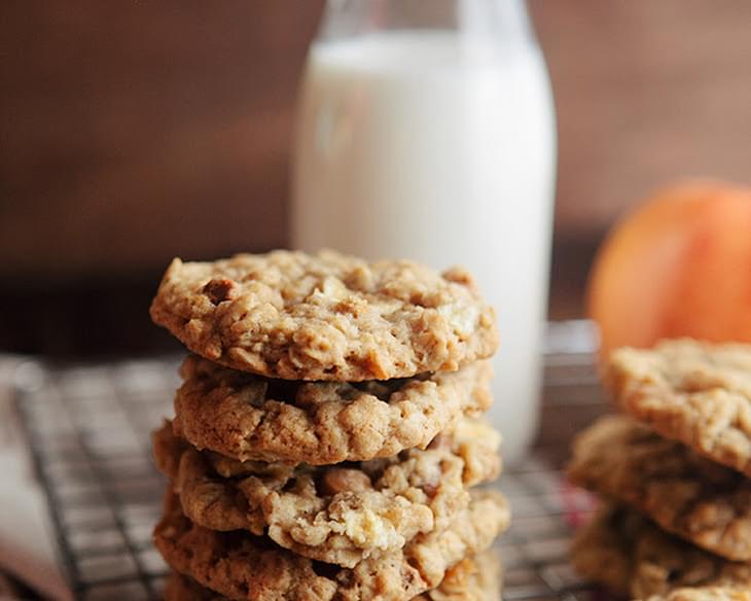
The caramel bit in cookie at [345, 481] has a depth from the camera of 34.3 cm.
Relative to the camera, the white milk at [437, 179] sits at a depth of 47.1 cm.
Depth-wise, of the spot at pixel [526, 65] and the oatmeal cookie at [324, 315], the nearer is the oatmeal cookie at [324, 315].
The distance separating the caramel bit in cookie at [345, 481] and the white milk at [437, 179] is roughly 15.0 cm.
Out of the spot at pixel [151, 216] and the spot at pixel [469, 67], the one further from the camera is the spot at pixel [151, 216].
